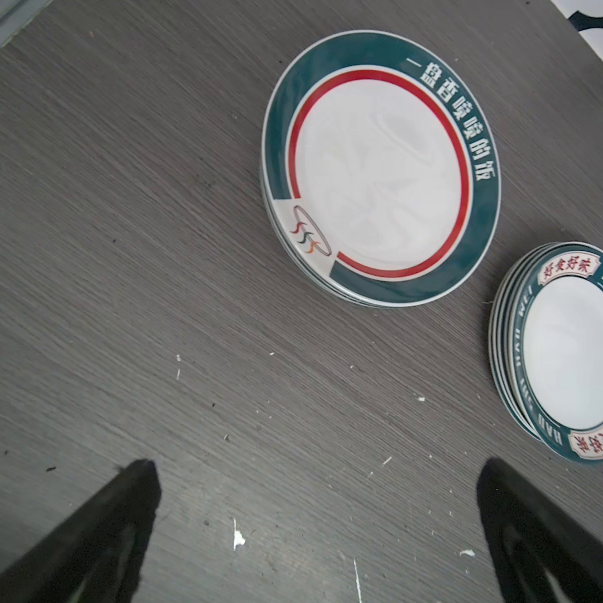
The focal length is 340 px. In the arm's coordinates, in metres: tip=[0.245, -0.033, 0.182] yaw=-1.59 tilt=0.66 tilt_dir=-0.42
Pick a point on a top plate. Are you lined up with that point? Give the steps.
Top plate: pixel (380, 164)
Spot straight below the gripper: (244, 389)
Offset right in the image ~ 0.101 m
Offset up in the image ~ 0.168 m
Image right, in the arm's axes = (cos(yaw), sin(yaw)) = (cos(-1.59), sin(-1.59)) = (-0.019, -1.000)
Image up, in the arm's axes = (-sin(yaw), cos(yaw)) = (1.000, -0.019)
Move = offset right * image right + offset up * image up = 0.101 * (-0.019, -1.000) + 0.168 * (1.000, -0.019) = (0.166, -0.104) m
Goal = tip + move = (0.245, -0.033) + (0.166, -0.104) = (0.411, -0.137) m
Length of the move = sqrt(0.166**2 + (-0.104)**2) = 0.196 m
Lined up (within 0.02 m)? 0.196 >= 0.02, so no
